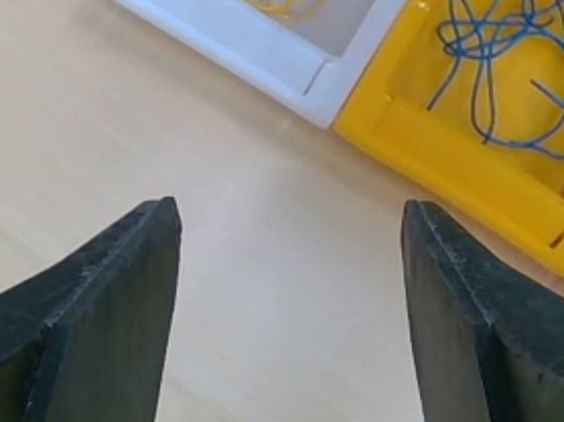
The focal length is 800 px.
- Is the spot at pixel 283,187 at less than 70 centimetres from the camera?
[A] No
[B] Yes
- B
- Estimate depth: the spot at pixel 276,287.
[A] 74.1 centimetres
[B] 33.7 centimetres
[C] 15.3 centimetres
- B
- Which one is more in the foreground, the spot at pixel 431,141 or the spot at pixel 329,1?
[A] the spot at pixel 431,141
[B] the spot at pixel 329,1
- A
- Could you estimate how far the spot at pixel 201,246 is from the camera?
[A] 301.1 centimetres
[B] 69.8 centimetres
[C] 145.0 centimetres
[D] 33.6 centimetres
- D
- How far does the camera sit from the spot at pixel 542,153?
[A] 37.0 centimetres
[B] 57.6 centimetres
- A
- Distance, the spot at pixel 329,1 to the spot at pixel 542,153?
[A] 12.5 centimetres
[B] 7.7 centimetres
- A
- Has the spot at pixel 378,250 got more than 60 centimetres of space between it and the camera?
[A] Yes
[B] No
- B
